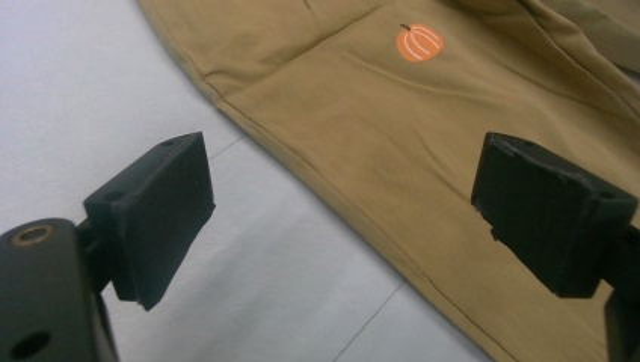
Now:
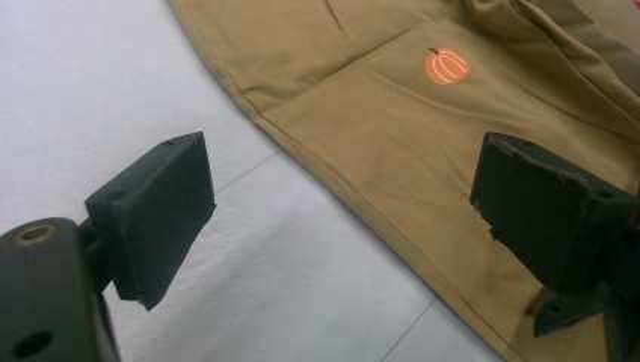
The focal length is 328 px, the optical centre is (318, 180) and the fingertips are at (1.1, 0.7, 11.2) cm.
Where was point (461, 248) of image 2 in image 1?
[431, 230]
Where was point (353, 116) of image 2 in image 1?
[321, 98]
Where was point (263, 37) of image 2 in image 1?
[227, 18]
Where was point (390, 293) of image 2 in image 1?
[361, 281]
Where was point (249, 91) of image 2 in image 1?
[211, 75]
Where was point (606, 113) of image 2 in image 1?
[584, 86]
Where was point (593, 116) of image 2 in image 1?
[572, 90]
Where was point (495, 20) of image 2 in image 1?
out of view
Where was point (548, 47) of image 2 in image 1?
[524, 19]
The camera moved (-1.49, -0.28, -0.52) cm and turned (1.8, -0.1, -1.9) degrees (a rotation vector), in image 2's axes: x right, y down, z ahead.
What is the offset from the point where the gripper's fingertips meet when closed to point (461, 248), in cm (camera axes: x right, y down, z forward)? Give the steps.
Same point in image 1: (431, 230)
Lens distortion: small
With the camera's turn undone = (431, 230) rotated by (-1.8, 0.1, 1.9) degrees = (430, 244)
Disparity in x = 430 − 461 = -31 px
Pixels from centre = 430 − 318 = 112 px
Depth = (focal length × move right − pixels from centre × move ahead) ÷ disparity = (328 × (-1.49) − 112 × (-0.52)) ÷ (-31) = (-488.72 − (-58.24)) ÷ (-31) = -430.48 ÷ (-31) = 13.9 cm
Right of the camera = (x − centre x) × depth ÷ focal length = (461 − 318) × 13.9 ÷ 328 = 6.1 cm
Down from the camera = (y − centre y) × depth ÷ focal length = (248 − 180) × 13.9 ÷ 328 = 2.9 cm
From the fingertips = (right, down, depth) − fingertips = (6.1, 2.9, 13.9) − (1.1, 0.7, 11.2) = (5.0, 2.2, 2.7) cm
If I closed now, would that point be between the fingertips? no
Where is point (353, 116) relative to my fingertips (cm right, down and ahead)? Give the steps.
Same point in image 1: (321, 98)
Lens distortion: small
With the camera's turn undone = (321, 98) rotated by (-1.8, 0.1, 1.9) degrees = (324, 109)
Disparity in x = 324 − 353 = -29 px
Pixels from centre = 324 − 318 = 6 px
Depth = (focal length × move right − pixels from centre × move ahead) ÷ disparity = (328 × (-1.49) − 6 × (-0.52)) ÷ (-29) = (-488.72 − (-3.12)) ÷ (-29) = -485.6 ÷ (-29) = 16.7 cm
Right of the camera = (x − centre x) × depth ÷ focal length = (353 − 318) × 16.7 ÷ 328 = 1.8 cm
Down from the camera = (y − centre y) × depth ÷ focal length = (116 − 180) × 16.7 ÷ 328 = -3.3 cm
From the fingertips = (right, down, depth) − fingertips = (1.8, -3.3, 16.7) − (1.1, 0.7, 11.2) = (0.7, -4.0, 5.5) cm
If I closed now, would that point be between the fingertips? no
